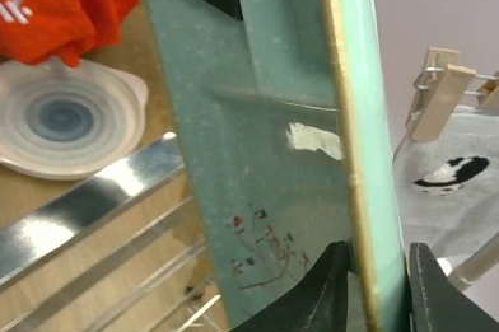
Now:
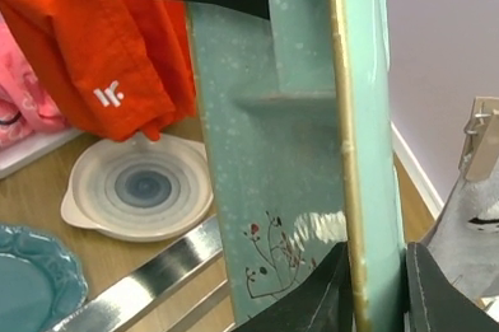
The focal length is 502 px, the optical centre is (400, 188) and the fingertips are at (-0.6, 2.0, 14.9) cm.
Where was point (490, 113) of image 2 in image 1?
[444, 68]
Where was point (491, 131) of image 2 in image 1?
[444, 88]
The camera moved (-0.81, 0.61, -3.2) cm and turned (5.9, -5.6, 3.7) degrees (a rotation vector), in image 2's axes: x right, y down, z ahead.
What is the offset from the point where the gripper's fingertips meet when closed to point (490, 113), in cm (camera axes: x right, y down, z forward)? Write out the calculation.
Match in image 1: (444, 68)
Lens distortion: small
Without the rotation = (444, 68) rotated by (-5.9, 5.6, -3.7) degrees = (487, 116)
Parallax in x = 487 - 490 = -3 px, too small to triangulate
Depth by eye ≈ 32.3 cm
Right of the camera = (x - centre x) · depth / focal length = (490 - 400) · 32.3 / 502 = 5.8 cm
Down from the camera = (y - centre y) · depth / focal length = (113 - 188) · 32.3 / 502 = -4.8 cm
From the fingertips = (right, down, depth) - fingertips = (5.8, -4.8, 32.3) - (-0.6, 2.0, 14.9) = (6.4, -6.8, 17.4) cm
Between the fingers? no
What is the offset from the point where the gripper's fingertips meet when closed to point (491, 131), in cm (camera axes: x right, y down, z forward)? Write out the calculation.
Match in image 1: (444, 88)
Lens distortion: small
Without the rotation = (444, 88) rotated by (-5.9, 5.6, -3.7) degrees = (488, 136)
Parallax in y = 136 - 131 = 5 px, too small to triangulate
Depth by eye ≈ 32.1 cm
Right of the camera = (x - centre x) · depth / focal length = (491 - 400) · 32.1 / 502 = 5.8 cm
Down from the camera = (y - centre y) · depth / focal length = (131 - 188) · 32.1 / 502 = -3.6 cm
From the fingertips = (right, down, depth) - fingertips = (5.8, -3.6, 32.1) - (-0.6, 2.0, 14.9) = (6.4, -5.6, 17.2) cm
Between the fingers? no
